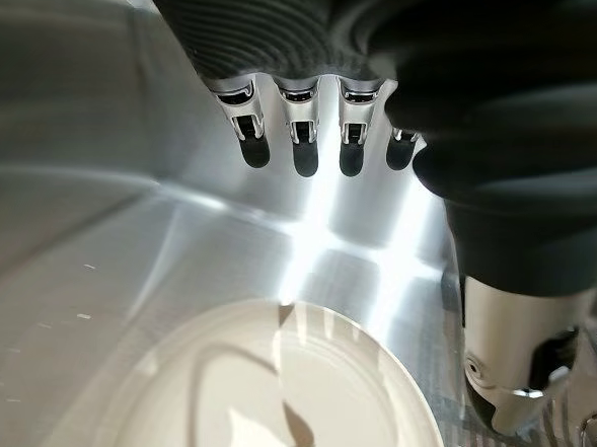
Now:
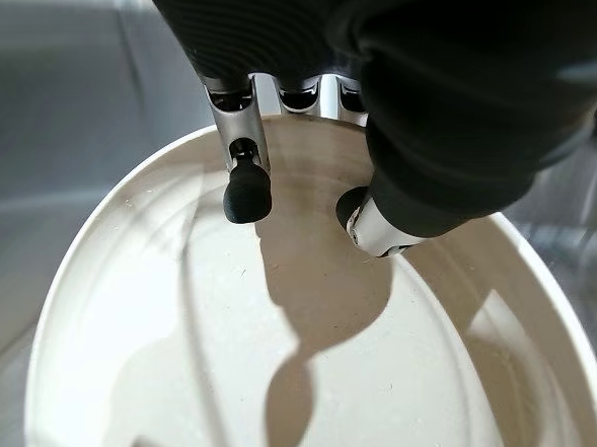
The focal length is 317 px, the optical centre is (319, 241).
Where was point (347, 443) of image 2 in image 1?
[169, 432]
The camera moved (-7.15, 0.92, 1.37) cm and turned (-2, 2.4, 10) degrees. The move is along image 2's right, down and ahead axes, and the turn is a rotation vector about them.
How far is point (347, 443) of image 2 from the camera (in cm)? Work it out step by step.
Same point in image 1: (169, 432)
Lens distortion: small
Corrected for the turn = (169, 432) rotated by (2, -2.4, -10) degrees = (191, 445)
Shift in x = 191 − 347 = -156 px
Pixels from centre = 191 − 319 = -128 px
Depth = (focal length × move right − pixels from centre × move ahead) / shift = (317 × (-7.15) − (-128) × 1.37) / (-156) = (-2266.55 − (-175.36)) / (-156) = -2091.19 / (-156) = 13.4 cm
